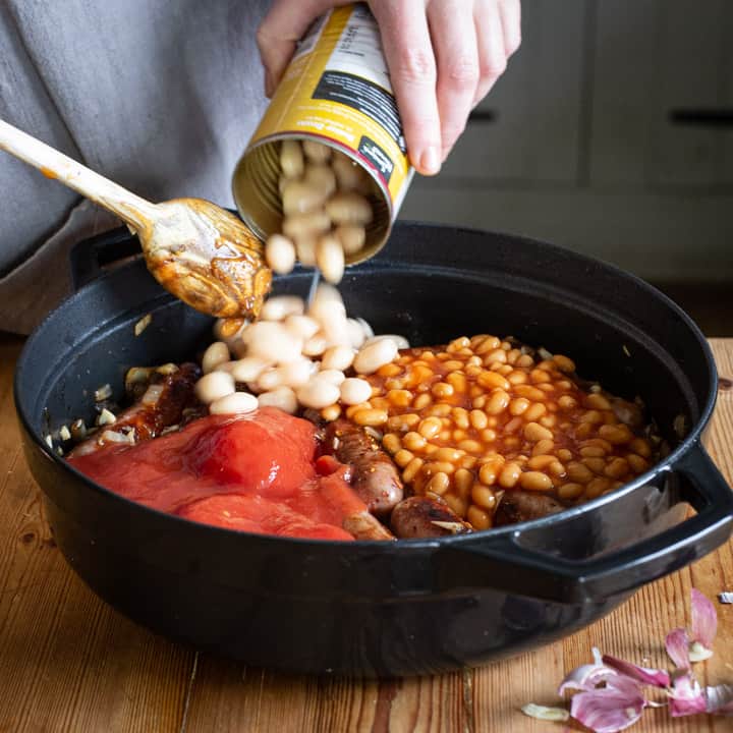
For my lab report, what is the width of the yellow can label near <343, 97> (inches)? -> 3.2 inches.
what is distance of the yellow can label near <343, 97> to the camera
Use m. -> 0.668 meters.
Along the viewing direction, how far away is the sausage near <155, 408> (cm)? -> 73.0 centimeters.
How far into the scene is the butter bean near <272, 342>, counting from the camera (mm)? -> 738 millimeters.
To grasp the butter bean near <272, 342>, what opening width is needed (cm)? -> 1.7 centimeters.
